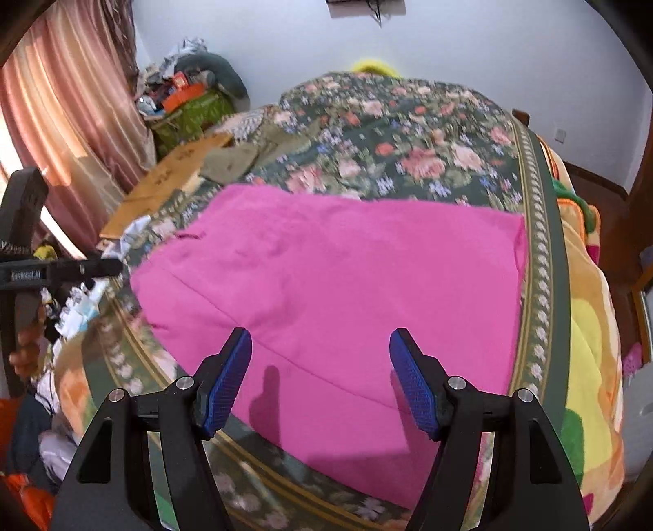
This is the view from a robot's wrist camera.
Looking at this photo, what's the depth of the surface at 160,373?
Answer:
137 mm
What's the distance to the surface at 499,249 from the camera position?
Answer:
195 mm
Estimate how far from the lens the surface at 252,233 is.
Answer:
240 mm
